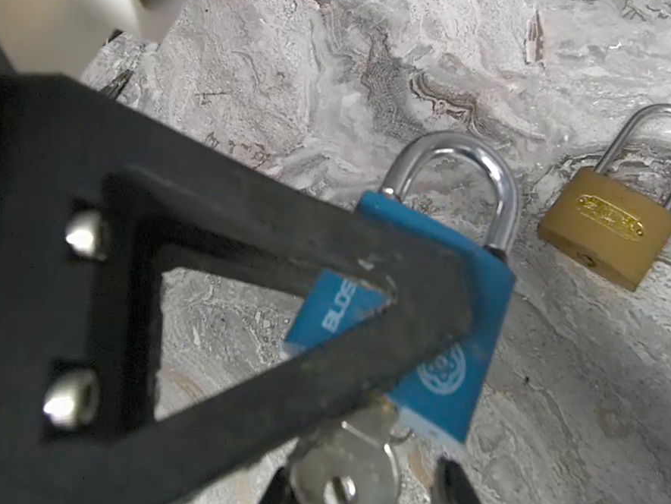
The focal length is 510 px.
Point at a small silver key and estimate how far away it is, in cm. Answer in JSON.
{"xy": [360, 481], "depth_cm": 8.8}
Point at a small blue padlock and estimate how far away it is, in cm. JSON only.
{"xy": [436, 395], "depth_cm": 9.5}
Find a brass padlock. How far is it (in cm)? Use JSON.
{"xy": [603, 222], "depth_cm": 27.2}
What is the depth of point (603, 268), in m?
0.267
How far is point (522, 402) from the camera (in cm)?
25.0
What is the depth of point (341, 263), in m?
0.084
